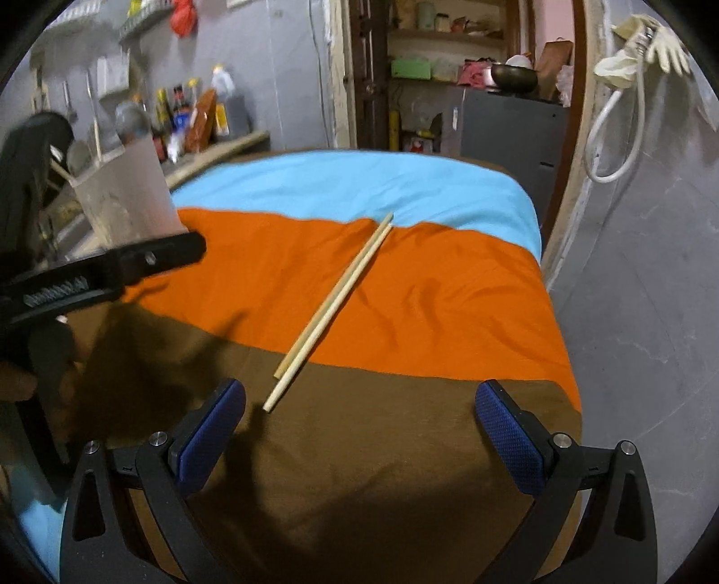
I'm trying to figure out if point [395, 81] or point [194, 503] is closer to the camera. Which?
Point [194, 503].
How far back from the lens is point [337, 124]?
Approximately 0.651 m.
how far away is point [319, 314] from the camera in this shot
Approximately 0.166 m.
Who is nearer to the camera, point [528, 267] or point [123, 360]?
Point [123, 360].
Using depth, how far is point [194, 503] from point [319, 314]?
Approximately 0.129 m.
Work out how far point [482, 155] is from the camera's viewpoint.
Approximately 0.891 m.
